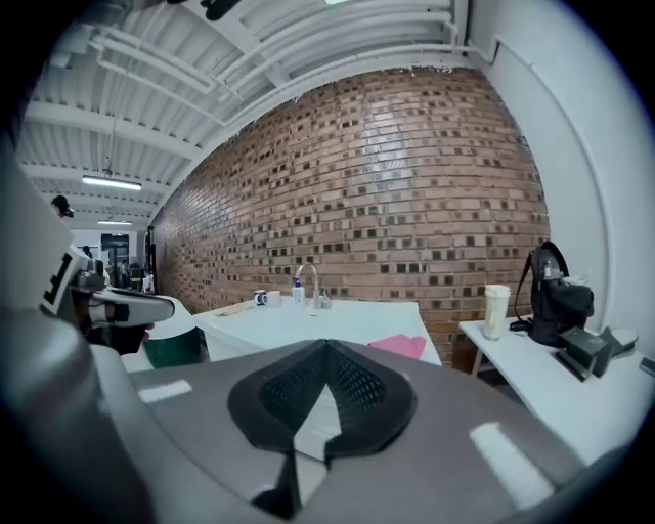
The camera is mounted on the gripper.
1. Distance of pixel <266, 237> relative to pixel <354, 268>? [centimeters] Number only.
65.1
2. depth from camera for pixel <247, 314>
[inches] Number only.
30.1
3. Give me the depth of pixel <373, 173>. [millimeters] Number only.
763
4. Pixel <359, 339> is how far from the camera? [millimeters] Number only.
495
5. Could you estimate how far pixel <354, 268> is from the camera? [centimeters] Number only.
81.9
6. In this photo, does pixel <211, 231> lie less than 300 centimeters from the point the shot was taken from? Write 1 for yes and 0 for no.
1
